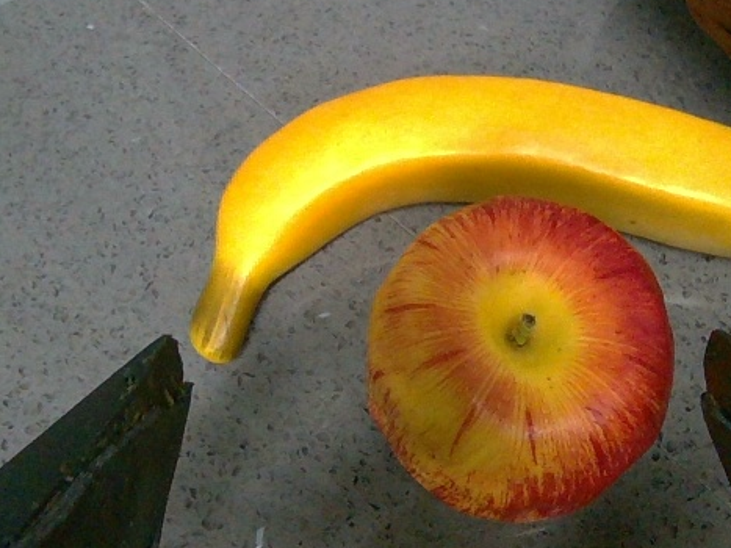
**Question:** If the robot picked up the long curved yellow banana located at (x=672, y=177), which horizontal direction would it need to carry it to reach the red-yellow apple?
**Answer:** Left

**Question:** Is the width of the red-yellow apple under 0.03 m? True or false?
**Answer:** False

**Question:** To get to the long curved yellow banana, does the red-yellow apple need to travel up or down in the frame?
**Answer:** Up

